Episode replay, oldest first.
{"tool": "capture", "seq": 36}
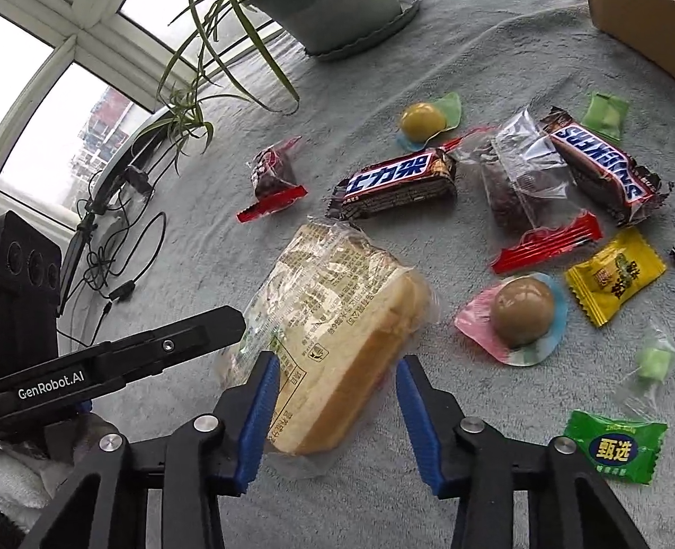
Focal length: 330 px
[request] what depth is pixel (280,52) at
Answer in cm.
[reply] 40.6 cm.
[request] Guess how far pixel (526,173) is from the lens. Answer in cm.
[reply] 11.4 cm.
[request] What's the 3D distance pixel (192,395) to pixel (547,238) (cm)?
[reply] 25.5 cm.
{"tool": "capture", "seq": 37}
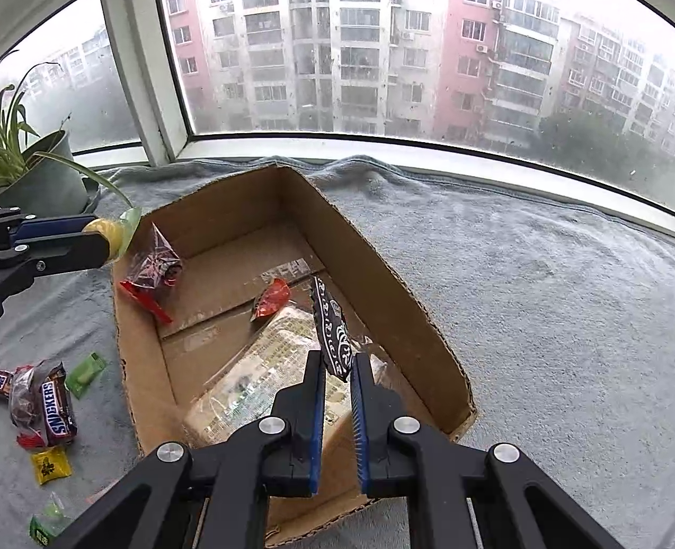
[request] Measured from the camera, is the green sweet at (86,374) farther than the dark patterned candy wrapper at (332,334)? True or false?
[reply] True.
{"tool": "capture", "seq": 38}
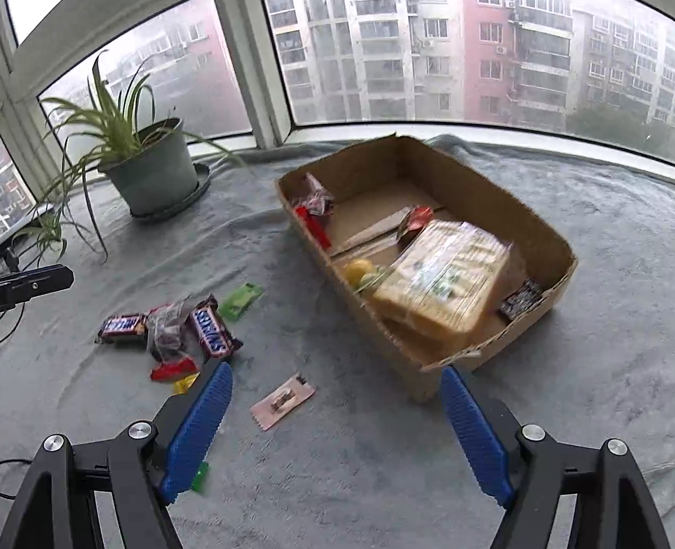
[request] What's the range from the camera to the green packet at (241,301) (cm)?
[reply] 29.9 cm.
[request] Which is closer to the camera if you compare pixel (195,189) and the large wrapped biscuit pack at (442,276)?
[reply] The large wrapped biscuit pack at (442,276).
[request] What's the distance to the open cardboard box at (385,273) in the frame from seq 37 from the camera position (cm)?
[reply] 20.1 cm.
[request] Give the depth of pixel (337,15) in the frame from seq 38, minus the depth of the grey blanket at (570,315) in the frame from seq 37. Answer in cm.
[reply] 11.7 cm.
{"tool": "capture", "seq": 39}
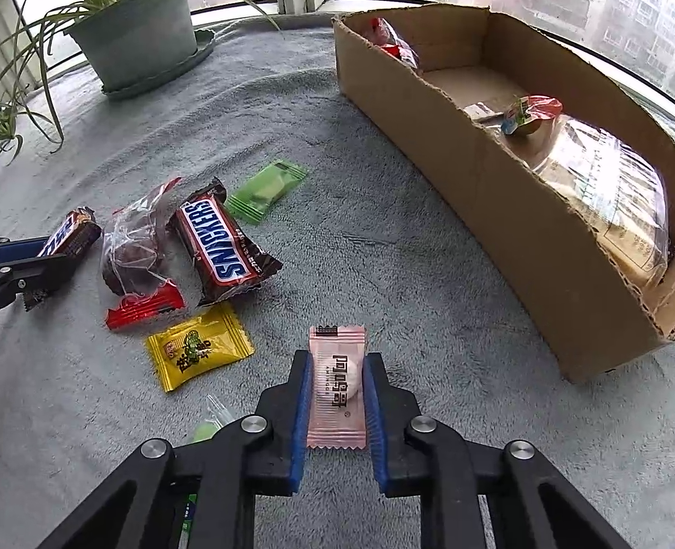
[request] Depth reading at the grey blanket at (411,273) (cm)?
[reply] 14.7 cm.
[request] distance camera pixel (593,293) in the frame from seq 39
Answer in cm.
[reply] 8.7 cm.
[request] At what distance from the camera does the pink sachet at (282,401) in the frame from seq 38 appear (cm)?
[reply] 22.8 cm.
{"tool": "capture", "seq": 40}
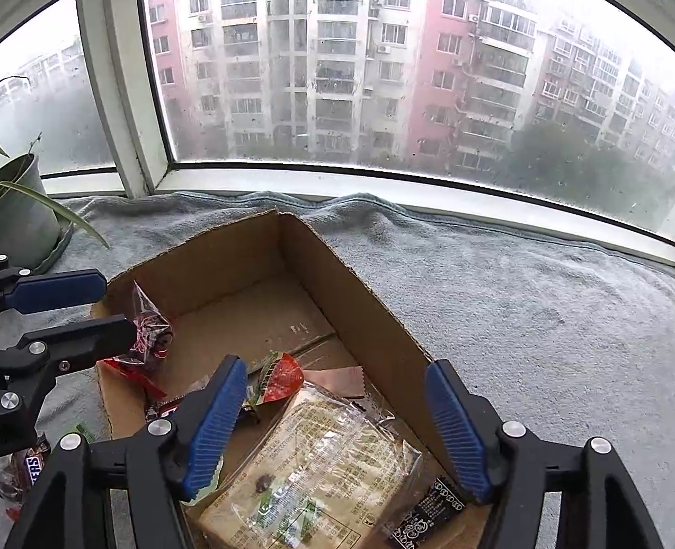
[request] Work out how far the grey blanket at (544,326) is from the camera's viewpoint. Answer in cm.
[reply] 25.6 cm.
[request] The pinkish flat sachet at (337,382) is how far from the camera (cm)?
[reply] 21.4 cm.
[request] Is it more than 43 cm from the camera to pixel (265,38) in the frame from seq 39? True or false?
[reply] False.
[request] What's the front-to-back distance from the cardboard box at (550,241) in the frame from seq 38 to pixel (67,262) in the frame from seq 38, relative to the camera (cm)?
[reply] 19.6 cm.
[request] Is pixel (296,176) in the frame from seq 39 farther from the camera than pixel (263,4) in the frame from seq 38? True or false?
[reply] False.
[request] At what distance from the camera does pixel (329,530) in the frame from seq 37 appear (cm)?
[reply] 15.2 cm.
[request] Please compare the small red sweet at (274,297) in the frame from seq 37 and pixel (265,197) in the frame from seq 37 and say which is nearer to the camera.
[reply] The small red sweet at (274,297) in the frame from seq 37.
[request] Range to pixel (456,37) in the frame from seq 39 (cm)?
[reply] 21.2 cm.
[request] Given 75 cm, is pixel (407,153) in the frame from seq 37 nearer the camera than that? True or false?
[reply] True.
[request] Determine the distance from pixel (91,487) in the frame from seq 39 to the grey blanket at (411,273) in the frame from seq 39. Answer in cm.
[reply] 19.3 cm.
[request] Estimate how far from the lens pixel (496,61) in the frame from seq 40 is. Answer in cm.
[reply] 24.4 cm.
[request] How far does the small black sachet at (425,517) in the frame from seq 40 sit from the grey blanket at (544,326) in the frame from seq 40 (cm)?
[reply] 20.1 cm.
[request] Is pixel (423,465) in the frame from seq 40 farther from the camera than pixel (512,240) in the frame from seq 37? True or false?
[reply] False.
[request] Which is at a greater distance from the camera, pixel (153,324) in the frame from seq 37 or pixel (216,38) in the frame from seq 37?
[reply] Pixel (216,38) in the frame from seq 37.
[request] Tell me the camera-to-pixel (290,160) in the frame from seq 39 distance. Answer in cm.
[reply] 18.6 cm.
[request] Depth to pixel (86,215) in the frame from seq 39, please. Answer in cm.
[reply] 15.3 cm.
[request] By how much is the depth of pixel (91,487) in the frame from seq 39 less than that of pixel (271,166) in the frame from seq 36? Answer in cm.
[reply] 12.1 cm.
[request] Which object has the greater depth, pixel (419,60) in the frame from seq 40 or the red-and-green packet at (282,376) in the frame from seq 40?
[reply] Pixel (419,60) in the frame from seq 40.
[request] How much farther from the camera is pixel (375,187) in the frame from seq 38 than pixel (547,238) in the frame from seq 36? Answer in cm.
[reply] 26.8 cm.
